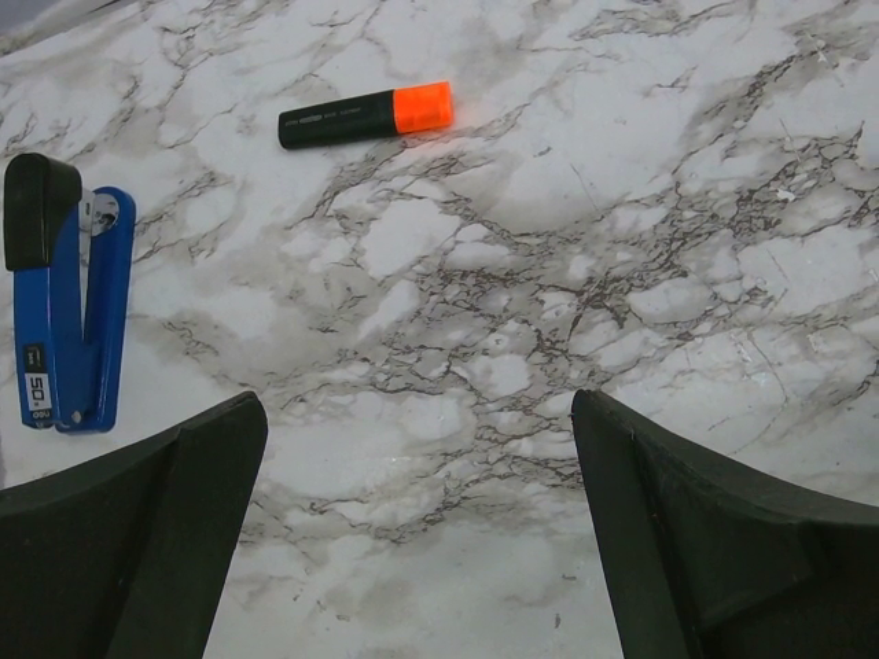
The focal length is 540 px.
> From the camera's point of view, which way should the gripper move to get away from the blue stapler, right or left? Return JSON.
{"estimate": "right"}
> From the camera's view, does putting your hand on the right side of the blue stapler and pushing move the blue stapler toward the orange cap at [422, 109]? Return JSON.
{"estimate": "no"}
